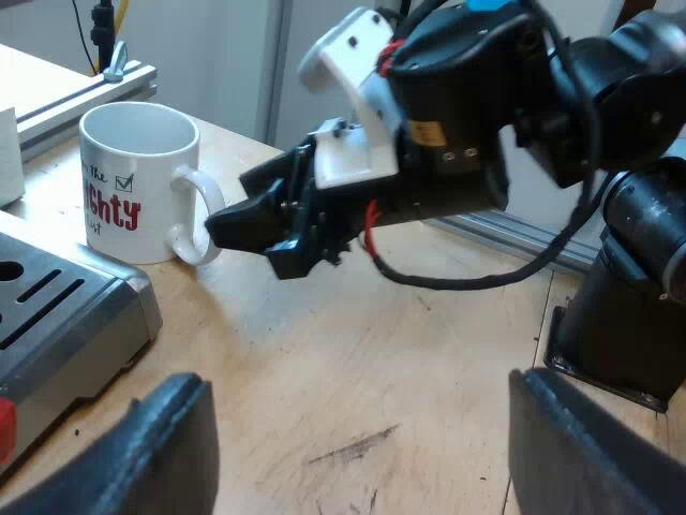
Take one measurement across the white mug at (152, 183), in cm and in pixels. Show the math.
Physical size ≈ 12.0 cm
Endpoints: (149, 104), (156, 262)
Size in the image = √((156 − 149)² + (262 − 104)²) = 158 px
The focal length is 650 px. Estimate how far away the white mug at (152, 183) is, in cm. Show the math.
Depth = focal length × physical size ÷ size in the image = 650 × 12.0 ÷ 158 = 49.4 cm
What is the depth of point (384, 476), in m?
0.39
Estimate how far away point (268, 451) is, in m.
0.39
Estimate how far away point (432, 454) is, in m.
0.41
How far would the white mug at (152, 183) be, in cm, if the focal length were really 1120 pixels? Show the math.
Depth = focal length × physical size ÷ size in the image = 1120 × 12.0 ÷ 158 = 85.1 cm
